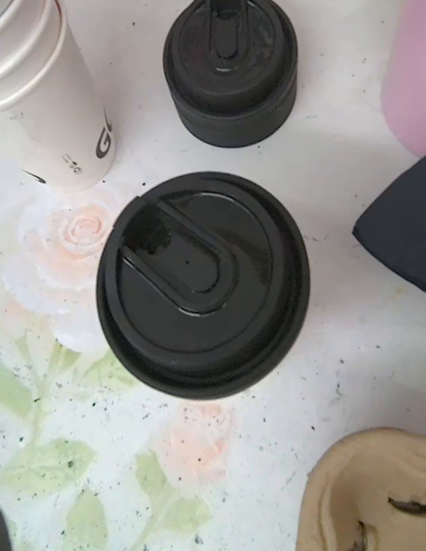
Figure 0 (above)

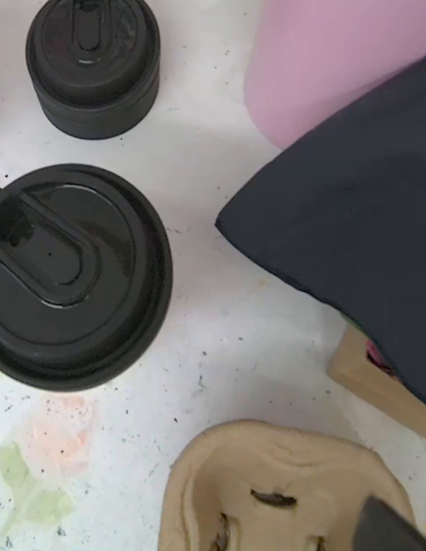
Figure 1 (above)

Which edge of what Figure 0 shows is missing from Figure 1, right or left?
Left
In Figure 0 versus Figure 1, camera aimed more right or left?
Left
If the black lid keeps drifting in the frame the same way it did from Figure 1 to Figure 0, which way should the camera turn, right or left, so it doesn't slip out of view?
Right
